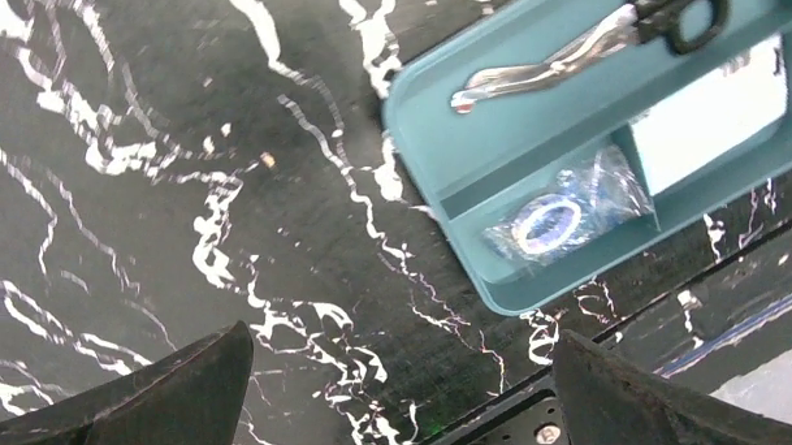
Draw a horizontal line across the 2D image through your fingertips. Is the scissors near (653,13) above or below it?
above
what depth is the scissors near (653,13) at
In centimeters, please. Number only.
24.9
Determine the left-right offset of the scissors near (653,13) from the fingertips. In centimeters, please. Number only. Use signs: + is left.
-12.3
